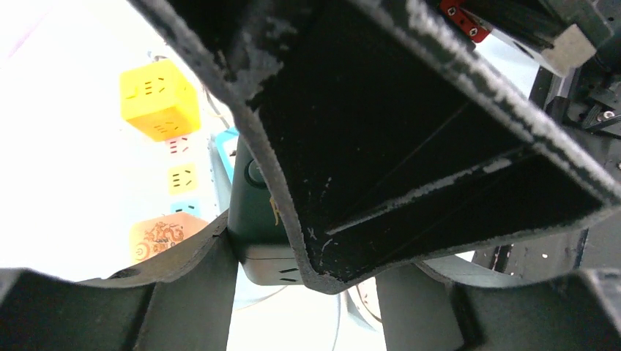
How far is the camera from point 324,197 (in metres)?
0.066

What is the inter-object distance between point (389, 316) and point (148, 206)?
12.37 inches

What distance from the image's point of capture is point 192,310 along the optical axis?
7.6 centimetres

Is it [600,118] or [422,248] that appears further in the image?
[600,118]

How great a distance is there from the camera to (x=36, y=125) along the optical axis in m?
0.432

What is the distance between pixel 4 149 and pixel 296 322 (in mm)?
456

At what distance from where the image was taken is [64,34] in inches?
18.92

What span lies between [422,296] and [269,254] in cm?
5.4

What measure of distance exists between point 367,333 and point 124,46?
0.503 meters

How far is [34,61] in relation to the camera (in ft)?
1.539

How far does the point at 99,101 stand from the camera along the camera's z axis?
0.434 m

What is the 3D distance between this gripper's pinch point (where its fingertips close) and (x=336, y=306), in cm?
20.6

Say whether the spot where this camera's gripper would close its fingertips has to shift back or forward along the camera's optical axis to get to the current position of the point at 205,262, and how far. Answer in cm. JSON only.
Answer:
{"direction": "back", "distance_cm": 6.3}

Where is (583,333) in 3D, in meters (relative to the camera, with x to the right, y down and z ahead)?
(0.031, 0.018, 0.036)

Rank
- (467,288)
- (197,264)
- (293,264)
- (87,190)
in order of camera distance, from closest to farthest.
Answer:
(467,288) < (197,264) < (293,264) < (87,190)

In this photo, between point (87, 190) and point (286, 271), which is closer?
point (286, 271)

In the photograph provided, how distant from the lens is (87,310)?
0.149 ft

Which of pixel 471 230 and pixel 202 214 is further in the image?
pixel 202 214

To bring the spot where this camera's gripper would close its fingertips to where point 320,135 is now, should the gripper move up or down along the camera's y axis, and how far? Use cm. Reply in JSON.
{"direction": "up", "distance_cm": 2.6}

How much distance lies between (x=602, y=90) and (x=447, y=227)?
0.422 meters

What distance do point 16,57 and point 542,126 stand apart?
671mm

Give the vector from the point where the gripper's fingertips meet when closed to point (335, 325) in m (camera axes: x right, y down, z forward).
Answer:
(0.024, 0.131, 0.164)

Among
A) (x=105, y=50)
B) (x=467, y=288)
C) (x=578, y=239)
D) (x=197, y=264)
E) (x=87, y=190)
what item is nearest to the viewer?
(x=467, y=288)

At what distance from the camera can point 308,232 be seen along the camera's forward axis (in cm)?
7.5

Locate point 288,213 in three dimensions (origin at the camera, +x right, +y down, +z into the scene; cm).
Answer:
(-0.5, 0.8, 6.9)

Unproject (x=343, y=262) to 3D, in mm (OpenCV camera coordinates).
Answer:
(8, 23, 85)

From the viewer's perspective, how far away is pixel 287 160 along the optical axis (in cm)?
5.8
